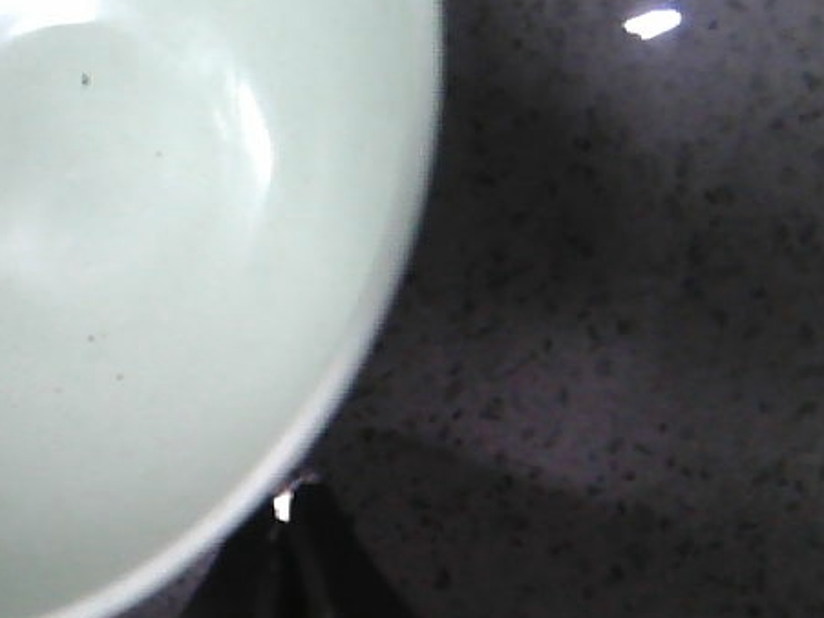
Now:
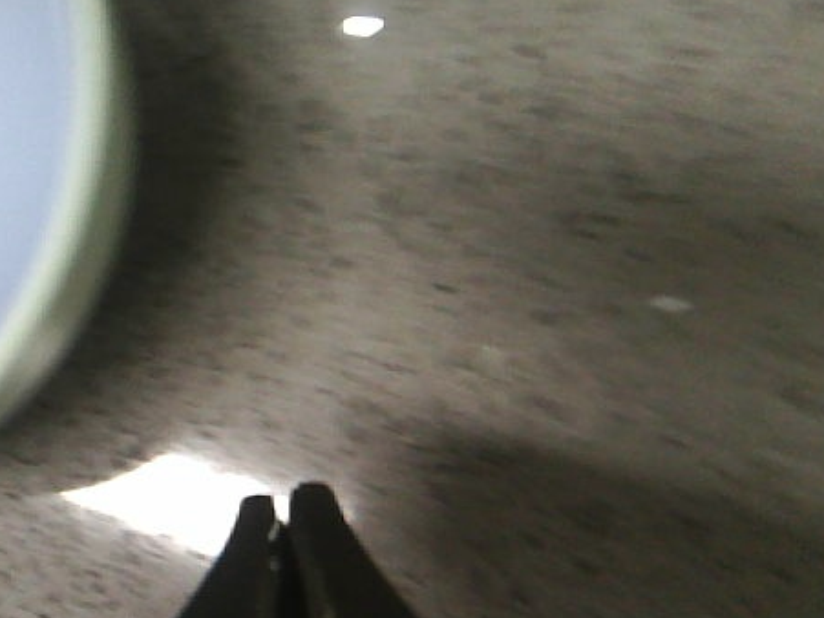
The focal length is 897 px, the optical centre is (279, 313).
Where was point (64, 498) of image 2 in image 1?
hidden
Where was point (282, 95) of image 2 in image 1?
[544, 97]
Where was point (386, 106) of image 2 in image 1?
[684, 123]
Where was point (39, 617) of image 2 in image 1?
out of view
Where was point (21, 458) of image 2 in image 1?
hidden
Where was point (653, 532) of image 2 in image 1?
out of view
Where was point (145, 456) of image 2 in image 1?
hidden
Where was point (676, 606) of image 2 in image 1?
out of view
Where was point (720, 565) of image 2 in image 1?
out of view
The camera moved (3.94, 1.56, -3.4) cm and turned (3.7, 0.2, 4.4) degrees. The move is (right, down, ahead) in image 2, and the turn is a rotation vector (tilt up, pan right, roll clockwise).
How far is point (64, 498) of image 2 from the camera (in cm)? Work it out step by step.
In image 1: hidden, so can't triangulate
Depth ≈ 18.3 cm
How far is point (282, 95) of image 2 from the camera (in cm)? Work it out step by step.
In image 1: (544, 97)
Lens distortion: small
Without the rotation = (544, 97) rotated by (-3.7, -0.2, -4.4) degrees = (522, 138)
Parallax in x = 522 − 282 = 240 px
Pixels from centre = 522 − 279 = 243 px
Depth = (focal length × move right − pixels from centre × move ahead) ÷ parallax = (897 × 3.94 − 243 × (-3.4)) ÷ 240 = (3534.18 − (-826.2)) ÷ 240 = 4360.38 ÷ 240 = 18.2 cm
